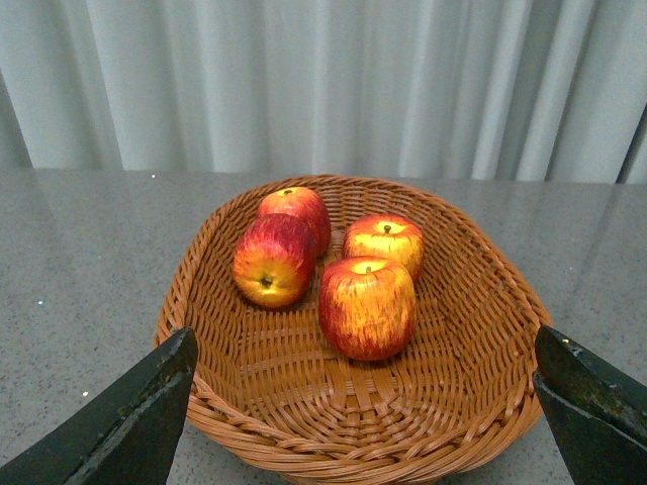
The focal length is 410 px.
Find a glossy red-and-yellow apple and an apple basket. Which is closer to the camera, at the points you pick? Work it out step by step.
Glossy red-and-yellow apple: at (301, 202), depth ≈ 36.5 cm
Apple basket: at (306, 413), depth ≈ 24.5 cm
Comparison: 24.5 < 36.5
Answer: apple basket
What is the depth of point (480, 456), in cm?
16.7
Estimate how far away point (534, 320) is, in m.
0.240
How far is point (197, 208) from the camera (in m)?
0.533
